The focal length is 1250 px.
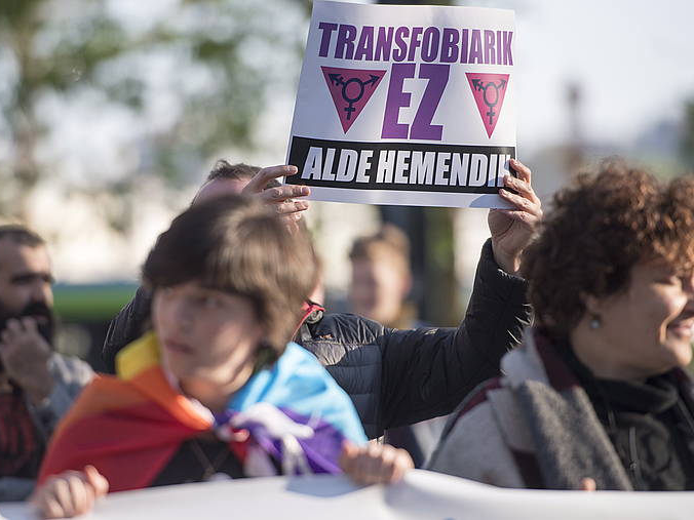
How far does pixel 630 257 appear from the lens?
292cm

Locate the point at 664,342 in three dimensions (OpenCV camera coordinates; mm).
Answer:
(738, 191, 2904)

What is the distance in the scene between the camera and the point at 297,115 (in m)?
3.80

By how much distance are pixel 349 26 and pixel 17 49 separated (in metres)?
11.3

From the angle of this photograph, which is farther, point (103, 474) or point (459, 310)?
point (459, 310)

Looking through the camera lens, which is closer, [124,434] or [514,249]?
[124,434]

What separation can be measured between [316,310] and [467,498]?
110cm

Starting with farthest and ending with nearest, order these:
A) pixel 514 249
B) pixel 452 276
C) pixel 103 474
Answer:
pixel 452 276 > pixel 514 249 > pixel 103 474

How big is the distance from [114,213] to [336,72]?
1132 cm

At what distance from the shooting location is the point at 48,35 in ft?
47.1

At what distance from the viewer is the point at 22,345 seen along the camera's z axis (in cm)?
287

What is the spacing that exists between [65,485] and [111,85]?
11984 millimetres

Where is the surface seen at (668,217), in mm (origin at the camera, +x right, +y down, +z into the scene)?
(756, -99, 2939)

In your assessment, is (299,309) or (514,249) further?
(514,249)

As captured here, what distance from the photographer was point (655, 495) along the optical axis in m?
2.78

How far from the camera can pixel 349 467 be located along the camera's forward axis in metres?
2.69

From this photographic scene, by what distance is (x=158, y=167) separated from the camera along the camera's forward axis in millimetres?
14594

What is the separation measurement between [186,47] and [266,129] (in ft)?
4.29

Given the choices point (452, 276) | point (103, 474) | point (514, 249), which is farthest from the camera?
point (452, 276)

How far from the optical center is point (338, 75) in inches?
150

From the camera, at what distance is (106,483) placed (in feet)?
8.49

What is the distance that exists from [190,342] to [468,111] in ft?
4.88

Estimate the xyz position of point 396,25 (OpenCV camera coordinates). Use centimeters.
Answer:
(15, -72, 385)
